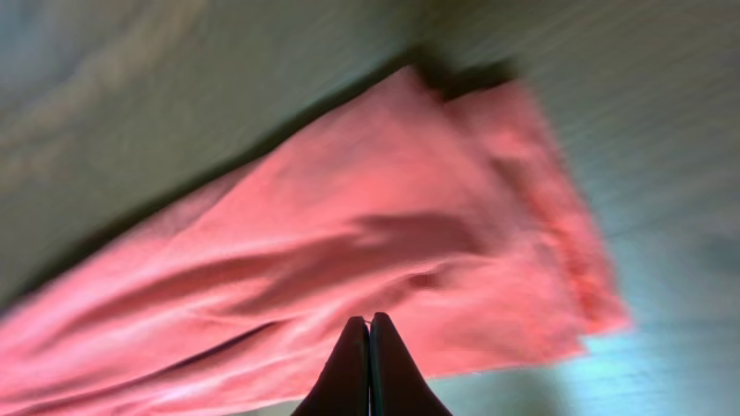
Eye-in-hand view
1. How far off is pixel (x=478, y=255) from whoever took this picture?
Maybe 172 millimetres.
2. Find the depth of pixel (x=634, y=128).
About 135 millimetres from the camera.
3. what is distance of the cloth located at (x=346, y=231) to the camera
Roughly 181 millimetres.
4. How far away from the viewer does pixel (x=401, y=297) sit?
Roughly 193 millimetres from the viewpoint.
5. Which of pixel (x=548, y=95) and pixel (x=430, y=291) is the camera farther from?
Pixel (x=430, y=291) sits farther back.
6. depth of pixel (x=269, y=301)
The depth is 204 millimetres.
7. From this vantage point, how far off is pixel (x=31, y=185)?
About 208 millimetres from the camera.
